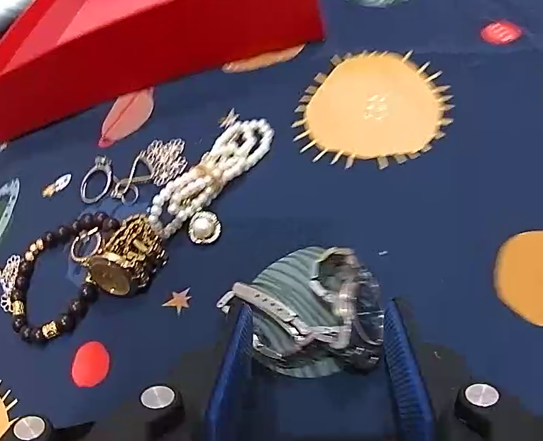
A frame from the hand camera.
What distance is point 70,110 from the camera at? Roughly 25.6 cm from the viewpoint.
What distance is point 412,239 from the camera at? Roughly 14.9 cm from the viewpoint.
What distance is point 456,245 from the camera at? Roughly 14.2 cm from the viewpoint.
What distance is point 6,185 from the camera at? Roughly 24.1 cm from the viewpoint.
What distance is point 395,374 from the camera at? Roughly 9.5 cm from the viewpoint.
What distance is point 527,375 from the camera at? Roughly 11.0 cm from the viewpoint.
